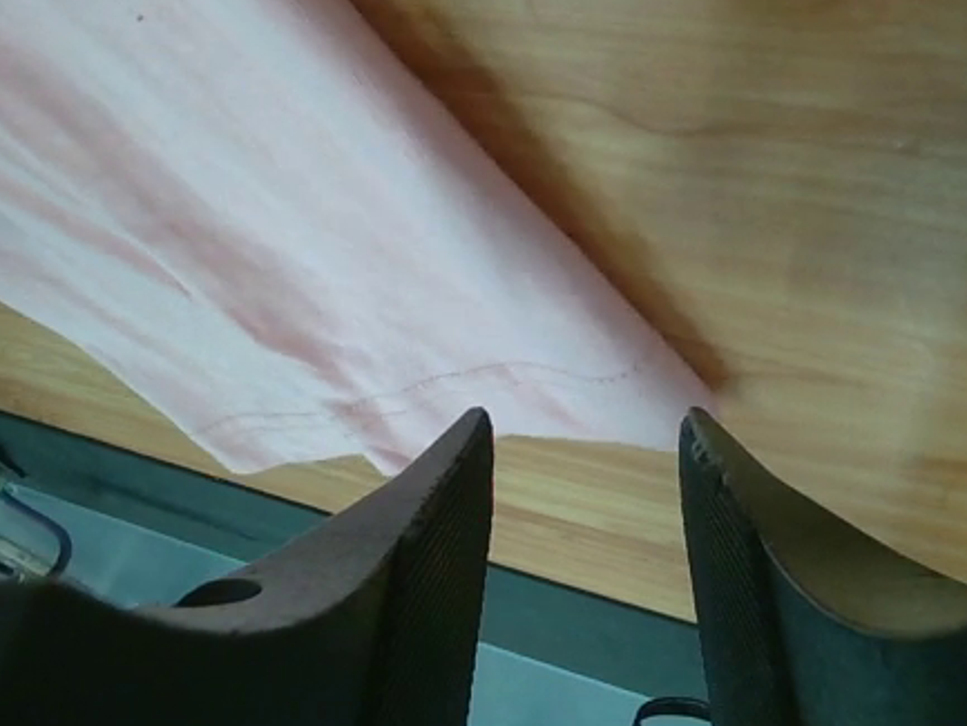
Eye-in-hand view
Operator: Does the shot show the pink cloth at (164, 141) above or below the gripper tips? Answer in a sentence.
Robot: In the shot, the pink cloth at (164, 141) is above the gripper tips.
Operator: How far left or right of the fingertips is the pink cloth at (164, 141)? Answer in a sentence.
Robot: Lining my fingers up with the pink cloth takes a sideways move of 0.091 metres left.
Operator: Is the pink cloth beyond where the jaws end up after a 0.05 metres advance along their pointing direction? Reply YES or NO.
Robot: YES
